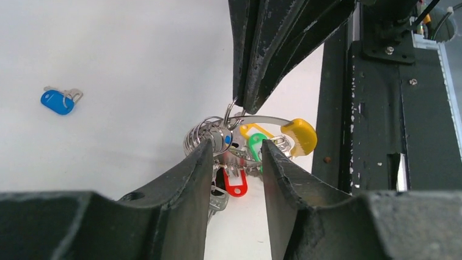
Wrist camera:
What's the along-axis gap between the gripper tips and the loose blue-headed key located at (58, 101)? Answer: 0.134 metres
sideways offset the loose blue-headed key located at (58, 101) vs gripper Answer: 0.218 metres left
